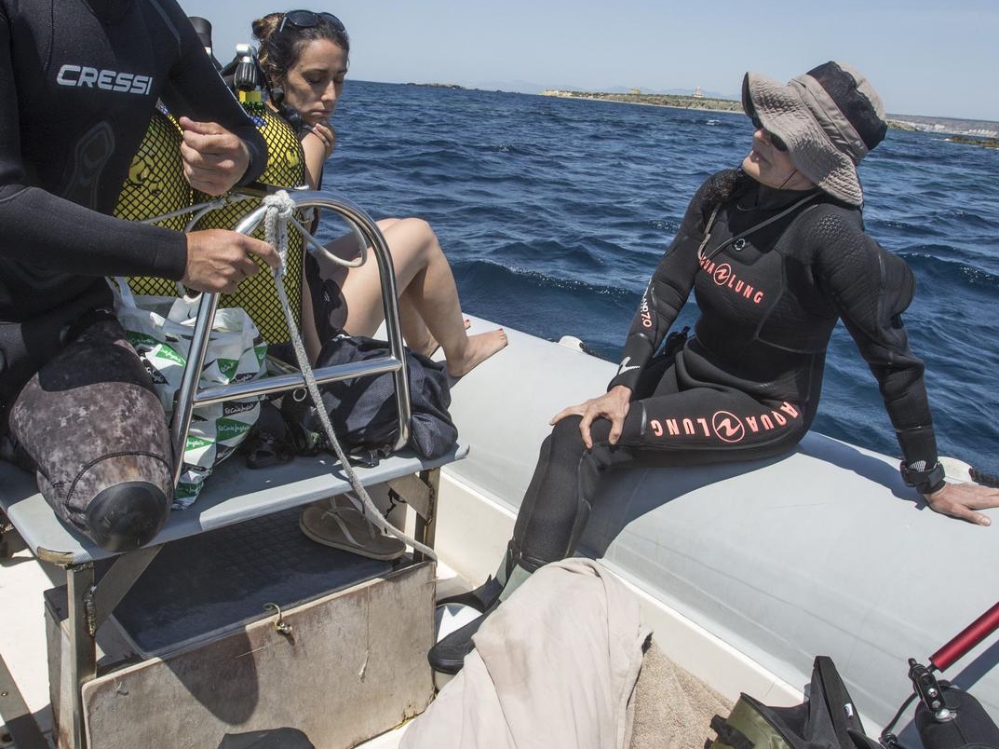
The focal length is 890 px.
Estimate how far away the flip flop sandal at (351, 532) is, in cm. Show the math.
Endpoints: (299, 516), (404, 547)
True span ≈ 29.0 cm
Span in the image = sqrt((404 - 299)^2 + (547 - 516)^2) = 109 px
Depth = focal length * true span / span in the image = 890 * 29.0 / 109 = 236.8 cm
